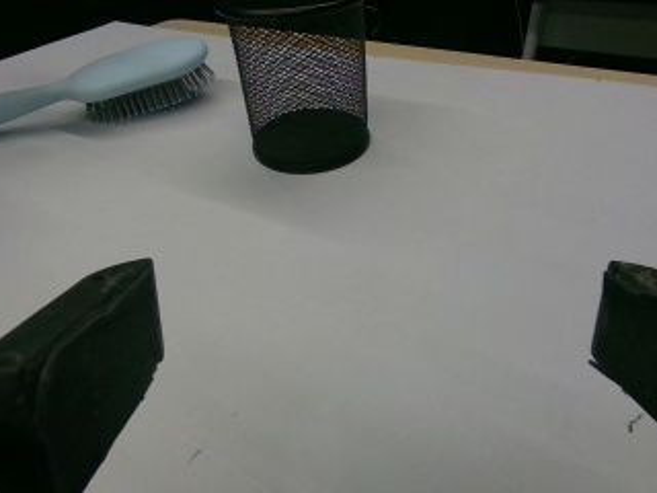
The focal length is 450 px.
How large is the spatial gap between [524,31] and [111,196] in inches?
64.82

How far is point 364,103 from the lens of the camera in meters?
0.291

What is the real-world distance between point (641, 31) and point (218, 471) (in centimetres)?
170.7

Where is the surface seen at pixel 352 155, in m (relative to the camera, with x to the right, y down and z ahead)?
(0.016, -0.060, 0.295)

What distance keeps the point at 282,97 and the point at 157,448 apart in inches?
7.47

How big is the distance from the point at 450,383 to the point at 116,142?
11.99 inches

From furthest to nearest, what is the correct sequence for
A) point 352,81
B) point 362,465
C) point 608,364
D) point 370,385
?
point 352,81 → point 370,385 → point 362,465 → point 608,364

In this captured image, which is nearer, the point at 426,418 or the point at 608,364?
the point at 608,364

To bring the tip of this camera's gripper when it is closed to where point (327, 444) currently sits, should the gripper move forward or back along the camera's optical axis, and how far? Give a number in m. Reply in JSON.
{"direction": "forward", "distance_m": 0.046}

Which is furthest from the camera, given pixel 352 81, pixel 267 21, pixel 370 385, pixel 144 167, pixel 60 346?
pixel 144 167

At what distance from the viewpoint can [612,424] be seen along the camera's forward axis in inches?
6.06

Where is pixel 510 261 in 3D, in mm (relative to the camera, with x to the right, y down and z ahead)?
(89, 7, 216)

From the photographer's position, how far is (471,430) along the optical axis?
158 millimetres

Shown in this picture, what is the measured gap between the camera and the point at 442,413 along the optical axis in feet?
0.534

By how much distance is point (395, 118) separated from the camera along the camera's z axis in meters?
0.337

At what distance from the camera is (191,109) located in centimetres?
38.0

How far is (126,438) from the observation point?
0.166 m

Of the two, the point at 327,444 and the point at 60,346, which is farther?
the point at 327,444

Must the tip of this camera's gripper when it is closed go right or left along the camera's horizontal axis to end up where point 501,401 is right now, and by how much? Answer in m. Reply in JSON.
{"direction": "right", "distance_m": 0.054}

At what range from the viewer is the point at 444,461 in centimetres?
15.1

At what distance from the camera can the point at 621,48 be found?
4.546 feet

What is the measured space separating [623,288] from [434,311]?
123 millimetres

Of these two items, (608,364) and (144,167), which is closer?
(608,364)

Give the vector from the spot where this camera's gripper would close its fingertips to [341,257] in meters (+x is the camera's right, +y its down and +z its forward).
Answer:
(-0.004, -0.001, 0.117)

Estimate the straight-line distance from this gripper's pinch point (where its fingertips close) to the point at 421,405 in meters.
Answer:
0.079

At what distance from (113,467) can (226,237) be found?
0.409 feet

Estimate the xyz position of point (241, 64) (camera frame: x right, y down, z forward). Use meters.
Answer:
(-0.051, -0.106, 0.260)
